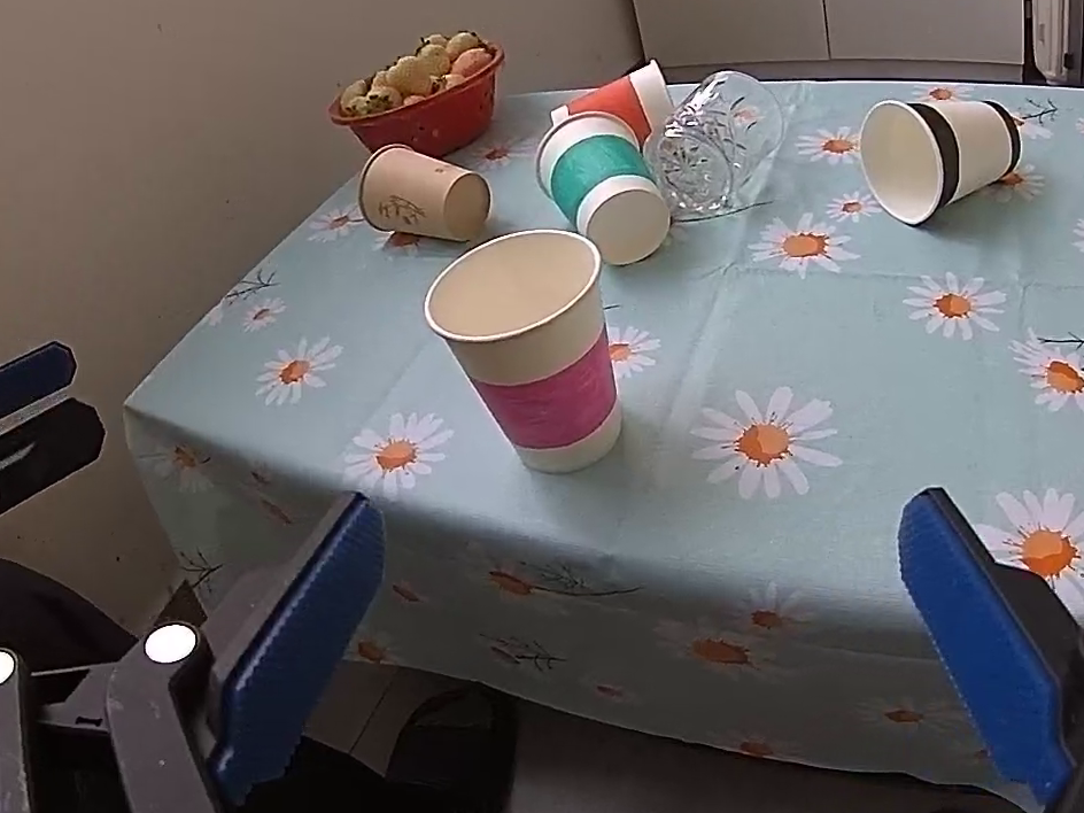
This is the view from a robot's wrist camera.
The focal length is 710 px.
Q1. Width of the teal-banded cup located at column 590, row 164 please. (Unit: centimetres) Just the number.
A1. 5.9

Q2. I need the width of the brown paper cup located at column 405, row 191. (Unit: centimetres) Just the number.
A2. 5.7

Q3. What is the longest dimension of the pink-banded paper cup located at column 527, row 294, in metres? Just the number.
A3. 0.106

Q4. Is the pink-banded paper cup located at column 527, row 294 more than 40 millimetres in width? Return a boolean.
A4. True

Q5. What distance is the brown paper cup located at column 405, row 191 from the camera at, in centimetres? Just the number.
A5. 49.1

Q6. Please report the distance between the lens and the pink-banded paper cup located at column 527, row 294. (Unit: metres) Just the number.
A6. 0.309

